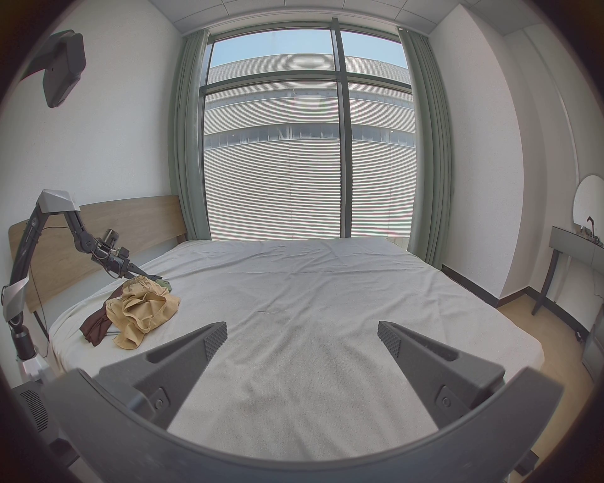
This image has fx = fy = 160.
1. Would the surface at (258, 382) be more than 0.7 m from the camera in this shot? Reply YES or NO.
NO.
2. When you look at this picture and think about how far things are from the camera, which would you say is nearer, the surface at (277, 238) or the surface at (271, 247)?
The surface at (271, 247).
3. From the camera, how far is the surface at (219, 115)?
1.29 m.
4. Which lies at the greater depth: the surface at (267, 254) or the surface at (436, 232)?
The surface at (436, 232).
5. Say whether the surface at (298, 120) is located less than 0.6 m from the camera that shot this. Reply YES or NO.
NO.
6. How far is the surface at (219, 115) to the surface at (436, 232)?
2.47 m.
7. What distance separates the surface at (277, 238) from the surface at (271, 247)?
0.35 m.
